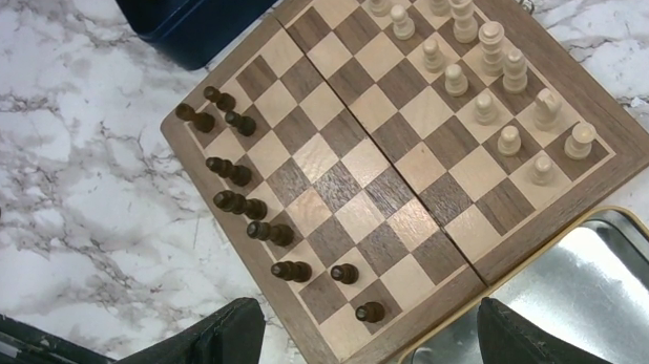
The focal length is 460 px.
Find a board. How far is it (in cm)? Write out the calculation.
Pixel: (382, 174)
Opposite edges: (239, 254), (541, 28)
Size in pixels = √((541 - 239)² + (254 - 28)²) = 377 px
True size ≈ 28.6 cm
Depth = focal length · true size / size in pixels = 460 · 28.6 / 377 = 34.9 cm
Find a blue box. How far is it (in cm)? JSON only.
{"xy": [187, 25], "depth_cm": 38.4}
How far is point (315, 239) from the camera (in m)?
0.35
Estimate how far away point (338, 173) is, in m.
0.35
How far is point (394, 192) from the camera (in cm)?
34.0
